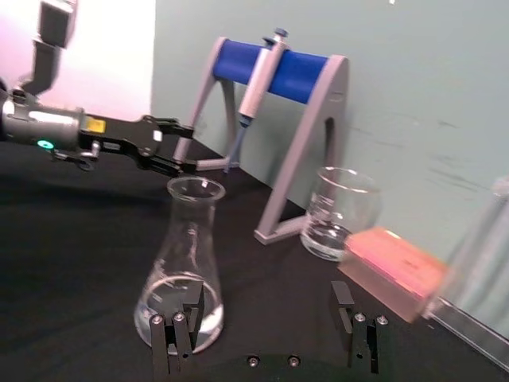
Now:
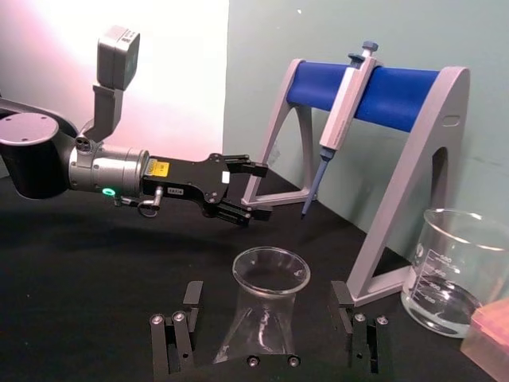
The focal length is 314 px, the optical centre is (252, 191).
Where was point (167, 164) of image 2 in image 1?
[103, 122]
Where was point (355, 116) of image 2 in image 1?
[268, 90]
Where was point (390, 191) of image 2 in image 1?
[292, 150]
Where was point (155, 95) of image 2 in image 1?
[76, 60]
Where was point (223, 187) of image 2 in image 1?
[156, 144]
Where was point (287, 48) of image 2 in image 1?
[213, 25]
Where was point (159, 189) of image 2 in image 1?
[96, 143]
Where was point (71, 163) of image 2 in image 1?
[7, 115]
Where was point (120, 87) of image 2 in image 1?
[60, 45]
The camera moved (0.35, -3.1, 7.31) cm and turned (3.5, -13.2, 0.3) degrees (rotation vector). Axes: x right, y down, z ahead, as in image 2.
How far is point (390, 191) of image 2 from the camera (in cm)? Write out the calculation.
Same point in image 1: (292, 150)
Lens distortion: small
With the camera's turn undone = (292, 150) rotated by (-3.5, 13.2, -0.3) degrees = (368, 167)
Parallax in y = 167 - 191 = -24 px
Pixels from centre = 167 - 191 = -24 px
Depth = (focal length * move down - pixels from centre * move ahead) / parallax = (314 * (-3.1) - (-24) * 7.31) / (-24) = (-973.4 - (-175.44)) / (-24) = -797.96 / (-24) = 33.2 cm
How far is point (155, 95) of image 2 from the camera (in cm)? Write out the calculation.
Same point in image 1: (76, 60)
Lens distortion: small
With the camera's turn undone = (76, 60) rotated by (-3.5, 13.2, -0.3) degrees = (164, 93)
Parallax in x = 164 - 155 = 9 px, too small to triangulate
Estimated depth ≈ 99.9 cm
